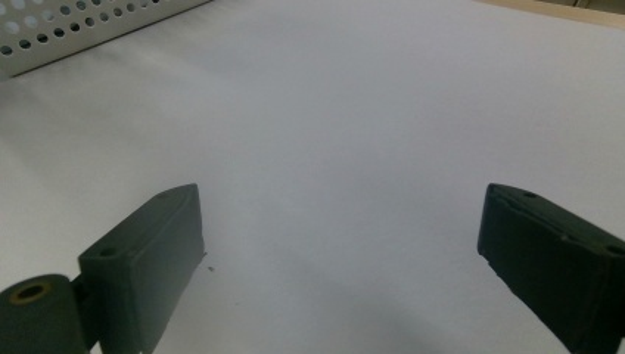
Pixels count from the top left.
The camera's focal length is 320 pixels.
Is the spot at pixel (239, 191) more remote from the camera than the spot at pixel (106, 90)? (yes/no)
no
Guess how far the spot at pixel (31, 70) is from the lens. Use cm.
roughly 30.6 centimetres
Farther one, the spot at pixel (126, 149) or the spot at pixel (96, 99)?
the spot at pixel (96, 99)
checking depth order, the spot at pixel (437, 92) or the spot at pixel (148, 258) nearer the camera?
the spot at pixel (148, 258)
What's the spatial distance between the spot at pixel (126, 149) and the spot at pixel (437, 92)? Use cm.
roughly 23.1 centimetres
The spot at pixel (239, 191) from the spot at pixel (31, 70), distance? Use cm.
roughly 27.8 centimetres
